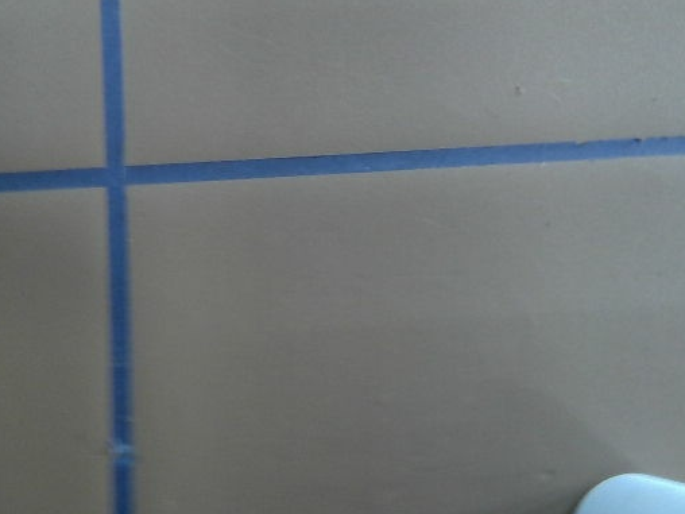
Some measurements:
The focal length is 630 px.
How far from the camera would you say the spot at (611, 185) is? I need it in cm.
It's 33.4 cm away.
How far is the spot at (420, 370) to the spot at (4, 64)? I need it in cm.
26.1 cm or so.
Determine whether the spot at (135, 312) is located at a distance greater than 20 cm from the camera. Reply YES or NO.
YES
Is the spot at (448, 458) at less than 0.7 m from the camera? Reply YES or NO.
YES
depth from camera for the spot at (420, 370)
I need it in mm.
Close to 316 mm.
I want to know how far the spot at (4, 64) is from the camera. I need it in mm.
310 mm, roughly.
